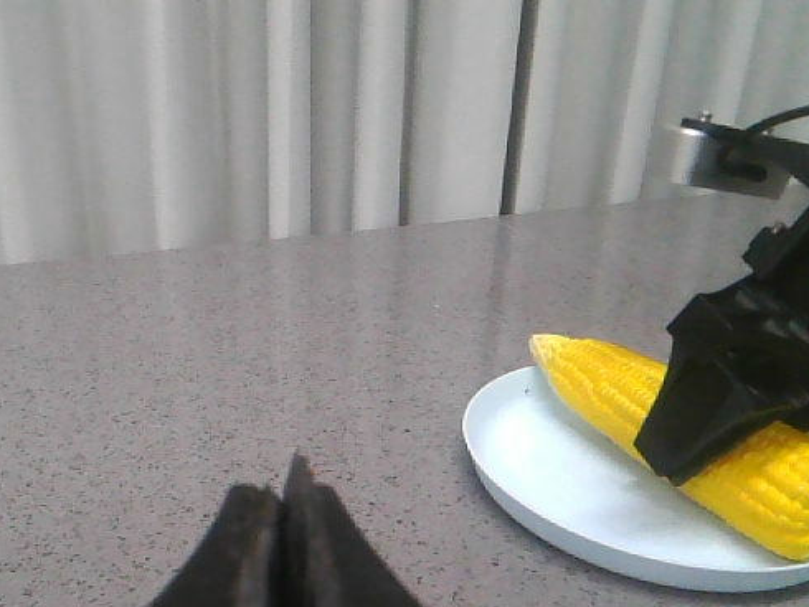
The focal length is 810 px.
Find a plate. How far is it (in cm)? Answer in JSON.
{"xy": [572, 487], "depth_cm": 39.3}
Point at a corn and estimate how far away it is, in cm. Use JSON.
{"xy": [755, 487], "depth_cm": 33.5}
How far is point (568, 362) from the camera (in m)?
0.432
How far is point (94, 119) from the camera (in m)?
0.708
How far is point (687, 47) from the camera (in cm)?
83.0
